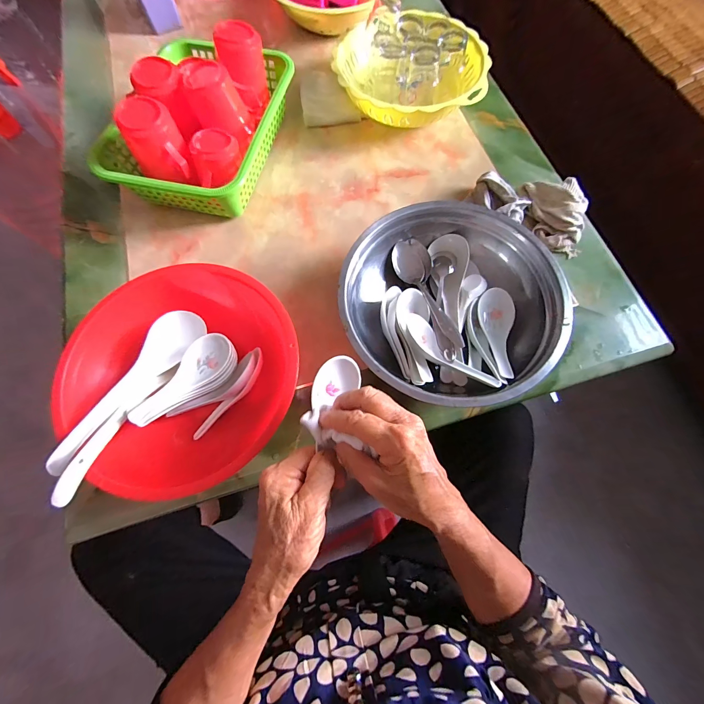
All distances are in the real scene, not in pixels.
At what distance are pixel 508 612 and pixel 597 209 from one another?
52.58 inches

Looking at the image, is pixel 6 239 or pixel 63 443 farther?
pixel 6 239

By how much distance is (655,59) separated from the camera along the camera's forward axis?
68.9cm

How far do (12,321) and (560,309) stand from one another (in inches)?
63.56

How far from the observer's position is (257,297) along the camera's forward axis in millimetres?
371

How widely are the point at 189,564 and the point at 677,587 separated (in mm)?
1456

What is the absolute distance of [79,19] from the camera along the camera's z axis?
2.229 ft

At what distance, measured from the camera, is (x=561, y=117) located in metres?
1.071

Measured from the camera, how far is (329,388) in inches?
11.90

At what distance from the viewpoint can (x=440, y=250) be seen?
0.437 meters

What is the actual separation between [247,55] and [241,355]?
430mm

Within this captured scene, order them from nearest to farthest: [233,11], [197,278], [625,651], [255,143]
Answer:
[197,278] < [255,143] < [233,11] < [625,651]

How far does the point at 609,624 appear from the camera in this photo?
115.9 centimetres

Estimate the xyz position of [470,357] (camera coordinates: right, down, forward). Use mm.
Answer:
(143, 7, 383)

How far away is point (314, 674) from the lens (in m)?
0.256

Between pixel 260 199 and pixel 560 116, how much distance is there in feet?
3.798

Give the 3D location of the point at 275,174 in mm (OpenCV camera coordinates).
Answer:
(-124, -290, 520)

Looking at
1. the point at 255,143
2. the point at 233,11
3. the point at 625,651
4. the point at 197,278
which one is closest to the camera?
the point at 197,278

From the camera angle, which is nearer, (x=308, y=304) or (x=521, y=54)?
(x=308, y=304)

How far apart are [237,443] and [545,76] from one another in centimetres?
142.1

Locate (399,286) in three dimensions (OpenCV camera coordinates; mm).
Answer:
(64, -88, 431)

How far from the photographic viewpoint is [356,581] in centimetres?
37.7

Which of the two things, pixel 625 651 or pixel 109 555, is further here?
pixel 625 651
